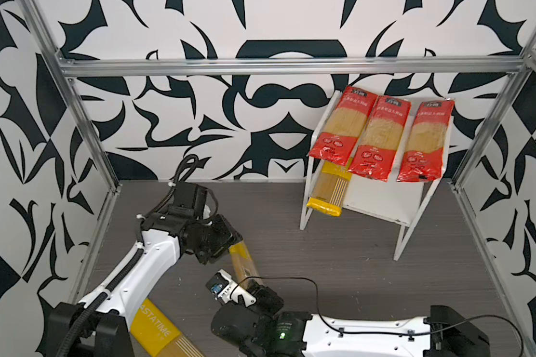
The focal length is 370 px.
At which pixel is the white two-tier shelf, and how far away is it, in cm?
(331, 188), 97.1 cm
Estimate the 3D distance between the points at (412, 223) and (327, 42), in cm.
50.8
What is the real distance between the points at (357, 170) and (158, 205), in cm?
41.5
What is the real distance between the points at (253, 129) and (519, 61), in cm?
73.8
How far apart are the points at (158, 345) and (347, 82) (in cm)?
85.2
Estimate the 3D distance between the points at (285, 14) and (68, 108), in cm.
64.9
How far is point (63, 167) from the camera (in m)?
1.008
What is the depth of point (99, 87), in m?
1.015
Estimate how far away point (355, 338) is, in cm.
51.1
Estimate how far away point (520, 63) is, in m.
0.949
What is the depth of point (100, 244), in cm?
111.6
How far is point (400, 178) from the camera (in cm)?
77.8
